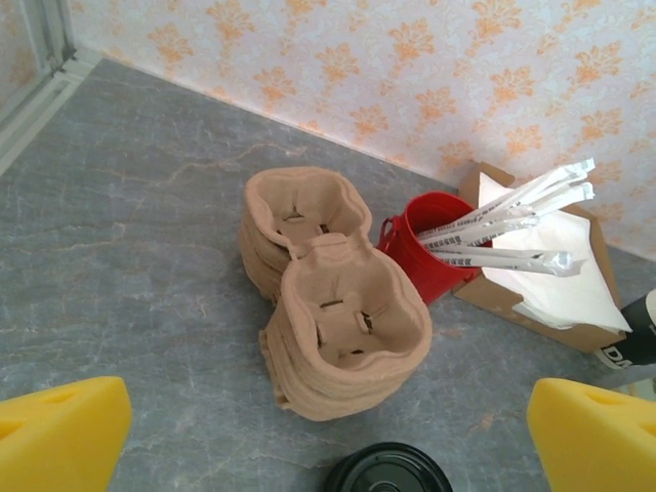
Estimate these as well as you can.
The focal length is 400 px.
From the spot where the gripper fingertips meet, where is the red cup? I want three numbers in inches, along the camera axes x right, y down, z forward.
(4.7, -2.9, 13.3)
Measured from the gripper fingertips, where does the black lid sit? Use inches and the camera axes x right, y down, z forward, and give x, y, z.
(1.9, 5.4, 8.6)
